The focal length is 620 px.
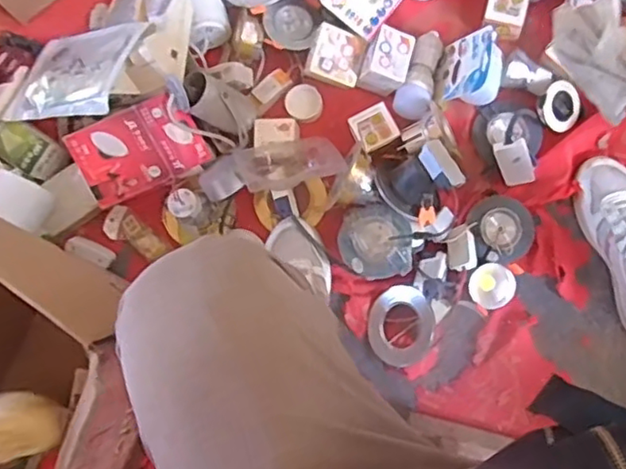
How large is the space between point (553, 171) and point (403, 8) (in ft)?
1.034

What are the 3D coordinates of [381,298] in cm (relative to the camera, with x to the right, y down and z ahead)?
(9.4, 8.3, 81.0)

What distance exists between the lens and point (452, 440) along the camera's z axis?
0.755 metres

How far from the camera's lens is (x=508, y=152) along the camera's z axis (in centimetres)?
76.4

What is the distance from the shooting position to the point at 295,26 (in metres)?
0.870

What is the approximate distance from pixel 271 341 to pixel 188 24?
57.9 cm

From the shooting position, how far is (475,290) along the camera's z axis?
0.788 meters

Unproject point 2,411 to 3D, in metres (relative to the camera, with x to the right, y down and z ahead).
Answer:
(-0.243, 0.141, 0.538)

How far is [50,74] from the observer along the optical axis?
847mm

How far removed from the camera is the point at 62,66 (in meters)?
0.844

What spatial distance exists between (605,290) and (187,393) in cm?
62.8

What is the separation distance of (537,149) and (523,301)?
207 millimetres

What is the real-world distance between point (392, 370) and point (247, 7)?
1.716ft

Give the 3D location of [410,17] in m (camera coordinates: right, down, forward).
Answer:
(0.144, -0.314, 0.878)

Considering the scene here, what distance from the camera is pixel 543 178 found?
814 millimetres

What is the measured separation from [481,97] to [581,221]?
214 mm

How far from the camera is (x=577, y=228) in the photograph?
31.76 inches

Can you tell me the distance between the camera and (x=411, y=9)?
0.875 m
